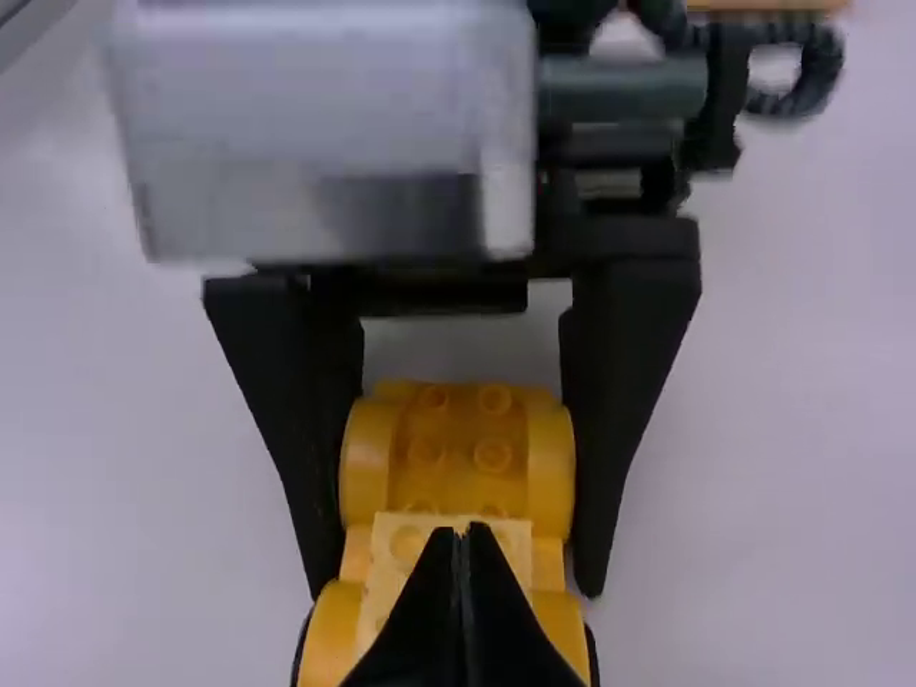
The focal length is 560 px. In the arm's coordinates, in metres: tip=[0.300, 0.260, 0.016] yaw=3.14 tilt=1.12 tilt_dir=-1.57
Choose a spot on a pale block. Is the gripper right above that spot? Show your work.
Pale block: pixel (390, 551)
Spot straight below the gripper: (465, 628)
Error right in the picture ≈ -0.015 m
Error up in the picture ≈ 0.006 m
Picture right, in the arm's axes = (cos(yaw), sin(yaw)) = (cos(3.14), sin(3.14)) = (-1.000, 0.002)
Picture up, in the arm's axes = (-sin(yaw), cos(yaw)) = (-0.002, -1.000)
Move = error right × picture right + error up × picture up = -0.015 × (-1.000, 0.002) + 0.006 × (-0.002, -1.000) = (0.015, -0.006) m
Target = tip + move = (0.300, 0.260) + (0.015, -0.006) = (0.315, 0.254) m
Length of the move = √(0.015² + (-0.006)²) = 0.016 m
Lined up (within 0.02 m)? 0.016 < 0.02, so yes
